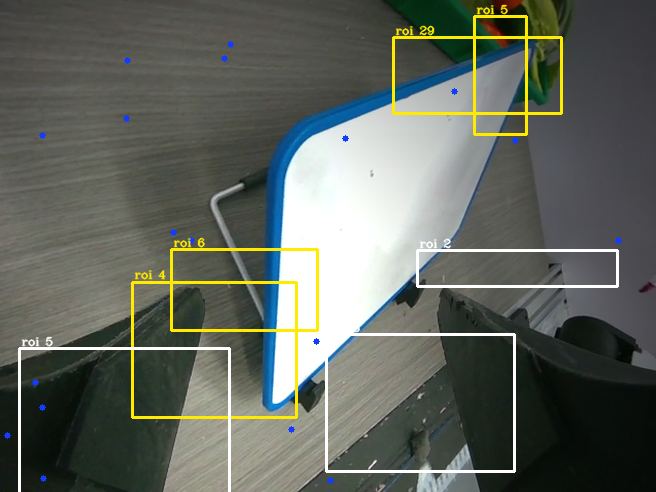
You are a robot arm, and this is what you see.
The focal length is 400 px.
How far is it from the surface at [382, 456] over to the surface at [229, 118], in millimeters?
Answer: about 334 millimeters
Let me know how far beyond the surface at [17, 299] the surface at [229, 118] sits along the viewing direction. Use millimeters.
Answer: about 92 millimeters
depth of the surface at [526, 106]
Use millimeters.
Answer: about 722 millimeters
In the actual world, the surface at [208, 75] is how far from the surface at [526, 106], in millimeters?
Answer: about 637 millimeters
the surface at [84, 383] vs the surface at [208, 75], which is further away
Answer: the surface at [208, 75]
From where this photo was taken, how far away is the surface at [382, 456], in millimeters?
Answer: about 386 millimeters
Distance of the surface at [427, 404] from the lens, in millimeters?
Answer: about 443 millimeters
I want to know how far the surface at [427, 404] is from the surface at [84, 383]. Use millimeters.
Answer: about 425 millimeters
